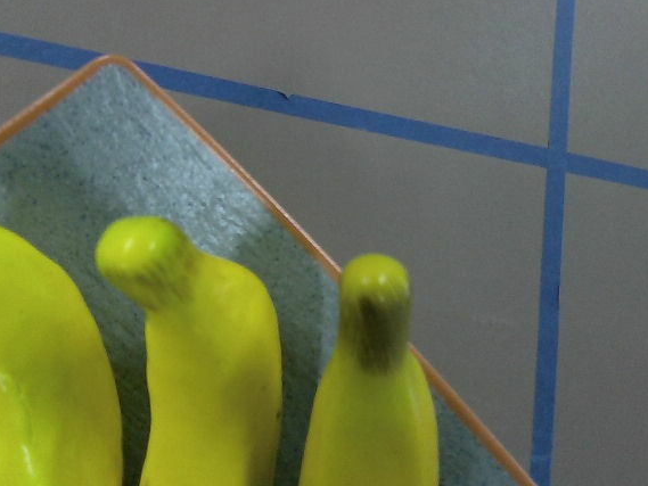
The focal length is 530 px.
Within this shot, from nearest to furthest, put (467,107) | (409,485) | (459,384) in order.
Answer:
(409,485) → (459,384) → (467,107)

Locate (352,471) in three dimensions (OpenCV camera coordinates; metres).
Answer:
(0.006, 0.051, 0.118)

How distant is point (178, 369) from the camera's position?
0.12 m

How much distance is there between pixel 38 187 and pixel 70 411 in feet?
0.22

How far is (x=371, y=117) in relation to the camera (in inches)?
9.46

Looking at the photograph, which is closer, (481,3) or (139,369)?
(139,369)

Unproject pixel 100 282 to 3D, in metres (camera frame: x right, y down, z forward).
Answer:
(-0.067, 0.012, 0.158)

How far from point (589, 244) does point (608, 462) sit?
3.91 inches

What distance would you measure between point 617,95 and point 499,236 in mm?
103

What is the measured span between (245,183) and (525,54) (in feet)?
0.57

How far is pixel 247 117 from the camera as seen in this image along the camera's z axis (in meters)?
0.23

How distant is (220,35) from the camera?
0.23m

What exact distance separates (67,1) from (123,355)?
159 mm

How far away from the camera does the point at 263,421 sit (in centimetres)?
13.1

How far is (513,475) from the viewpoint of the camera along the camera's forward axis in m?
0.17

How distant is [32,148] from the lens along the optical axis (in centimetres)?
15.6

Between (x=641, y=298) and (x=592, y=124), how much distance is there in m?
0.09

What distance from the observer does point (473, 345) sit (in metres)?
0.23

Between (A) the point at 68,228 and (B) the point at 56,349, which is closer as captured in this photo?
(B) the point at 56,349

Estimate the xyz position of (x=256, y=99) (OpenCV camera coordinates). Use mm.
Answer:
(-29, -63, 231)

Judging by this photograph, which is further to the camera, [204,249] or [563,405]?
[563,405]

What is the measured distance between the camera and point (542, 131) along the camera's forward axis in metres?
0.26

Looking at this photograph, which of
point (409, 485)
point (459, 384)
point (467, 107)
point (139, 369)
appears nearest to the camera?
point (409, 485)
